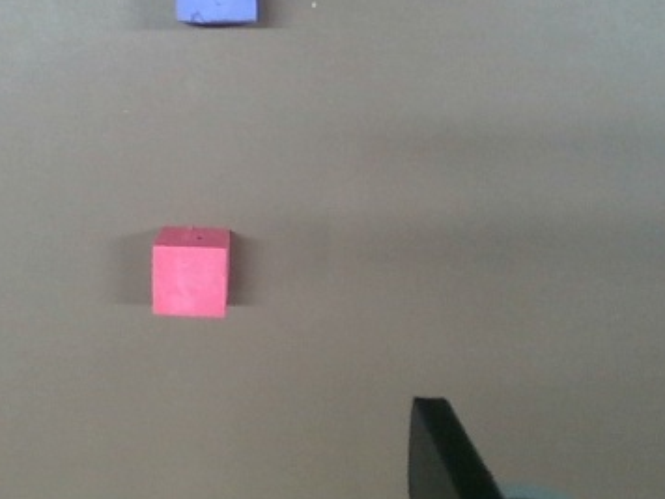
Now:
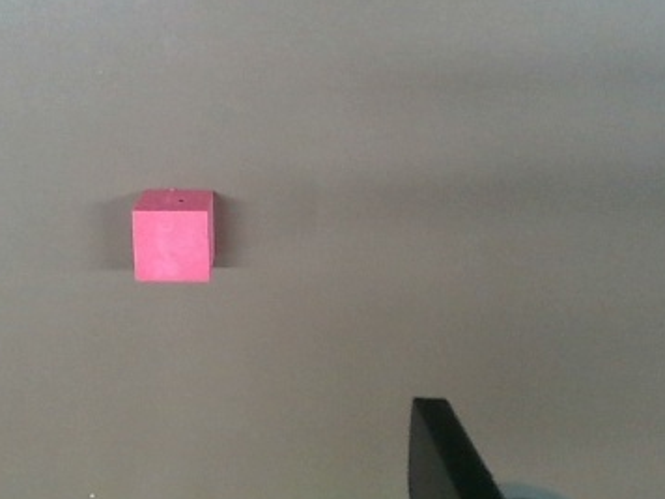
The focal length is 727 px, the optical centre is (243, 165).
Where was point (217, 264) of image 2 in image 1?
[231, 301]
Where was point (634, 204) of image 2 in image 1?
[636, 256]
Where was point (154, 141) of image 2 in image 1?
[175, 179]
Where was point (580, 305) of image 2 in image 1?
[583, 354]
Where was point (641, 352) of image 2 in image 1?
[643, 402]
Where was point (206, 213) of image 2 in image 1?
[223, 251]
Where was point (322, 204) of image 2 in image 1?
[335, 246]
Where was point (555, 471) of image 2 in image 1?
out of view
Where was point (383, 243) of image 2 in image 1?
[393, 287]
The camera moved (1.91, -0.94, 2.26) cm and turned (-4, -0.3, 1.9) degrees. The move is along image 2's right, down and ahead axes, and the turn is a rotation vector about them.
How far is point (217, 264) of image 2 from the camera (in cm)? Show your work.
In image 1: (231, 301)
Lens distortion: small
With the camera's turn undone = (231, 301) rotated by (4, 0.3, -1.9) degrees = (239, 249)
Shift in x = 239 - 217 = 22 px
Pixels from centre = 239 - 243 = -4 px
Depth = (focal length * move right - pixels from centre * move ahead) / shift = (727 * 1.91 - (-4) * 2.26) / 22 = (1388.57 - (-9.04)) / 22 = 1397.61 / 22 = 63.5 cm
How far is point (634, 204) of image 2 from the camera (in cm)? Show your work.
In image 1: (636, 256)
Lens distortion: small
With the camera's turn undone = (636, 256) rotated by (4, 0.3, -1.9) degrees = (641, 192)
Shift in y = 192 - 204 = -12 px
Pixels from centre = 192 - 165 = 27 px
Depth = (focal length * move down - pixels from centre * move ahead) / shift = (727 * (-0.94) - 27 * 2.26) / (-12) = (-683.38 - 61.02) / (-12) = -744.4 / (-12) = 62.0 cm
